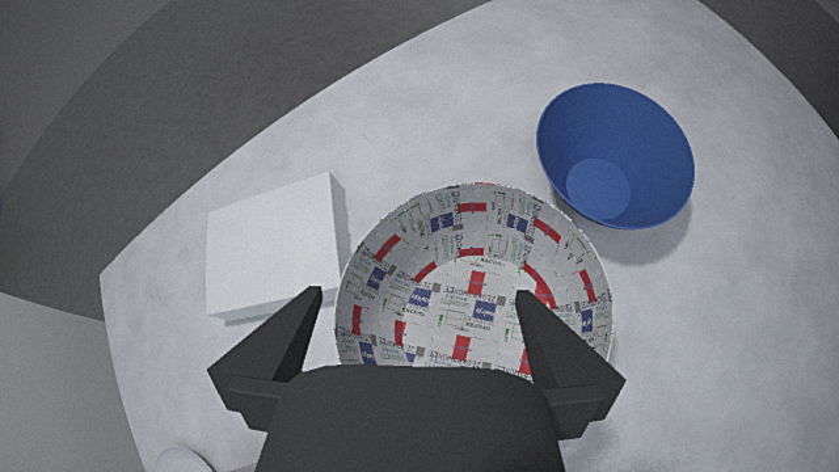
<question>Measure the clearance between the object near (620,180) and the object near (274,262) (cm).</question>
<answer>19.6 centimeters</answer>
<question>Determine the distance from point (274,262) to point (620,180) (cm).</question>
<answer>36.6 centimeters</answer>
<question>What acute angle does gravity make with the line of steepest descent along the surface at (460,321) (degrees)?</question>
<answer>90 deg</answer>
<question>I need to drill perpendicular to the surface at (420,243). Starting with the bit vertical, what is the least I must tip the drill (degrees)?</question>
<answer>74 deg</answer>
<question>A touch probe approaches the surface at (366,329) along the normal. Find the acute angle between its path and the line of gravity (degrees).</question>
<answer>77 deg</answer>
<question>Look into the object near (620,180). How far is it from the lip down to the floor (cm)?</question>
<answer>7.7 centimeters</answer>
